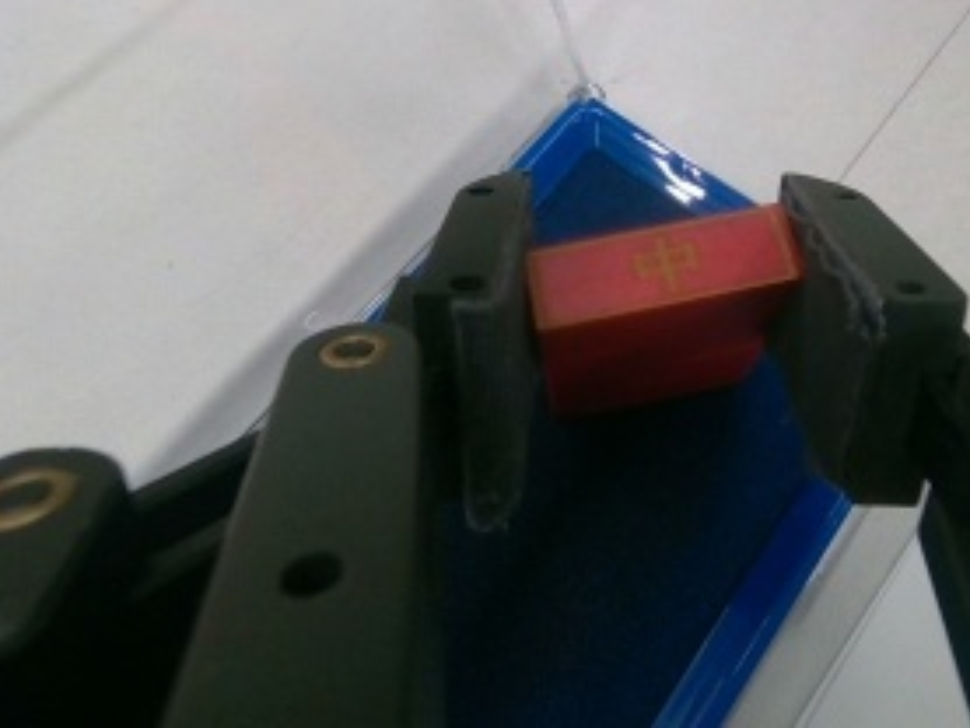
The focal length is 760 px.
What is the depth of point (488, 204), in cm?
10.1
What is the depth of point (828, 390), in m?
0.093
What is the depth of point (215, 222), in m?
0.152
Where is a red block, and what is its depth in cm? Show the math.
Location: (656, 299)
Edge pixels: (541, 335), (792, 286)
Size in the image = sqrt((792 - 541)^2 + (335 - 286)^2) = 256 px
True size ≈ 3.4 cm
Depth = focal length * true size / size in the image = 760 * 3.4 / 256 = 10.1 cm
